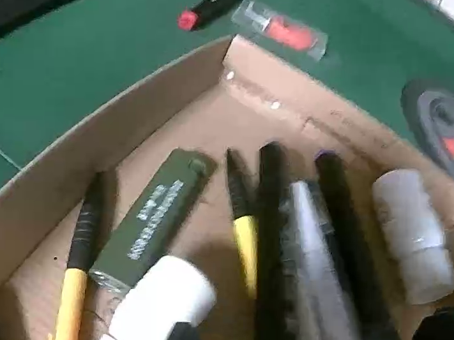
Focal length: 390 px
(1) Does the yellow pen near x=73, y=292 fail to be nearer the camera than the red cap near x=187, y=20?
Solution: No.
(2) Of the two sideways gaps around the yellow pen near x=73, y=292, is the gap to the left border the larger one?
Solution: No.
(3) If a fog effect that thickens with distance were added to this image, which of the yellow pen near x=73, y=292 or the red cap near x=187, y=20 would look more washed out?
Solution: The red cap.
